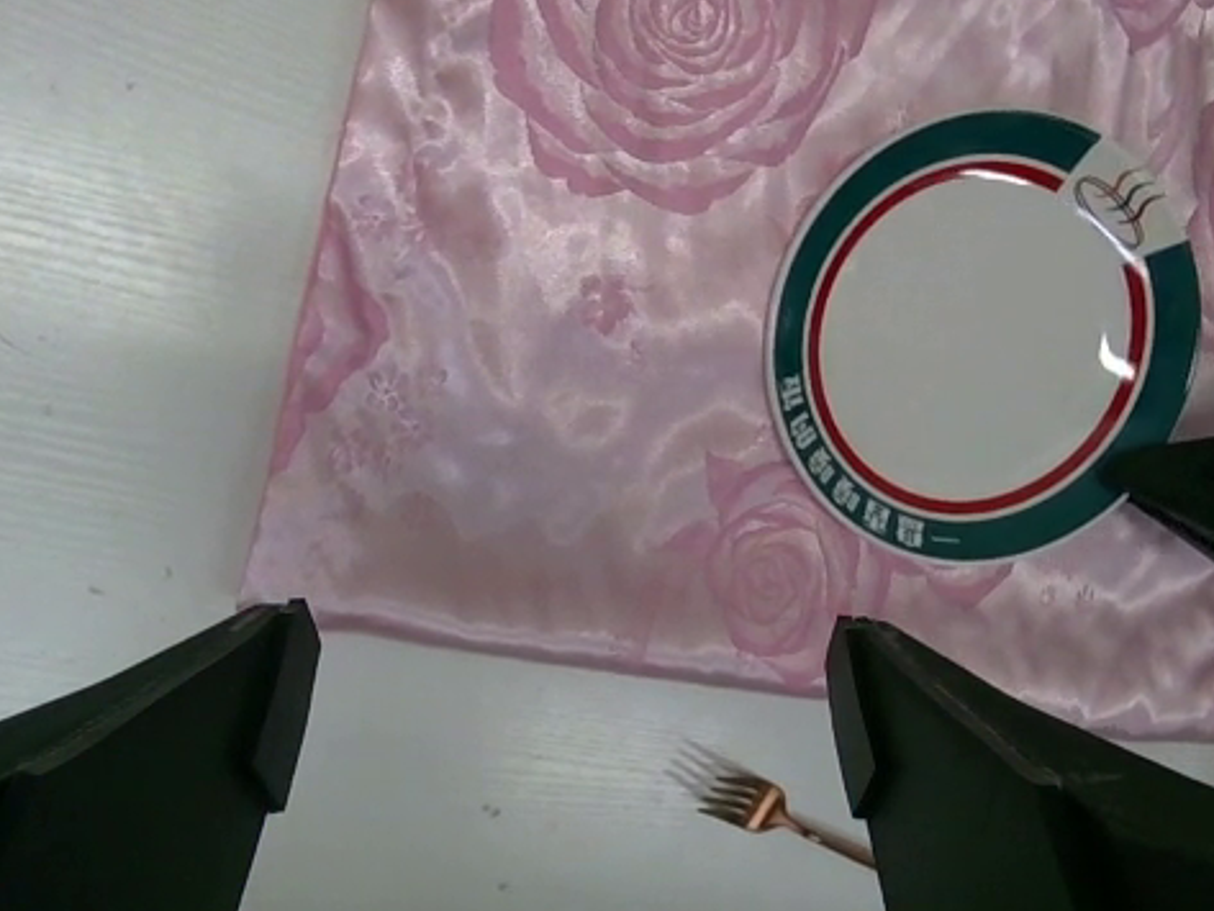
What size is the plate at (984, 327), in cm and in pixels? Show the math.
Physical size ~ 20.9 cm
Opposite edges: (984, 114), (984, 560)
Size in pixels = 560 - 114 = 446 px
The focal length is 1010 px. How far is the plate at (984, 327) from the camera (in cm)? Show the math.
Distance from the camera = focal length * physical size / size in pixels = 1010 * 20.9 / 446 = 47.3 cm
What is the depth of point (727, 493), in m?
0.448
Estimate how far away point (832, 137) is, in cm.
42.0
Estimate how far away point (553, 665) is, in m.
0.443
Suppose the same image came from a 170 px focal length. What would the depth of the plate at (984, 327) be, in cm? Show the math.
Distance from the camera = focal length * physical size / size in pixels = 170 * 20.9 / 446 = 8.0 cm
